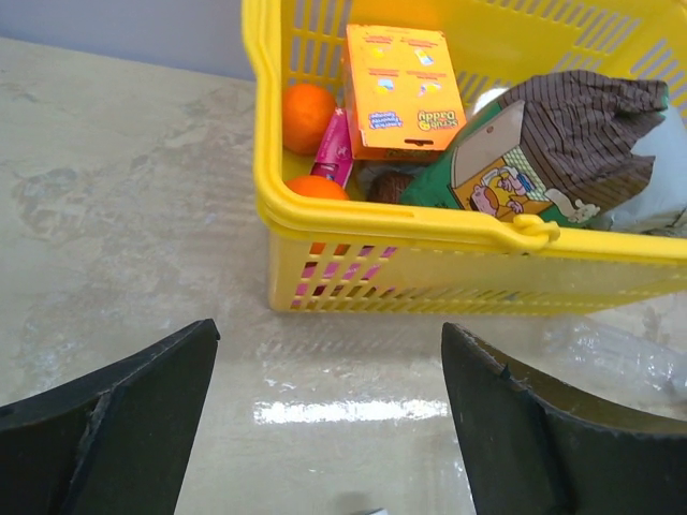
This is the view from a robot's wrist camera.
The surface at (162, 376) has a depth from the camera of 4.1 inches.
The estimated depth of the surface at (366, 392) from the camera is 16.0 inches.
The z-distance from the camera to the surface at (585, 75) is 10.9 inches.
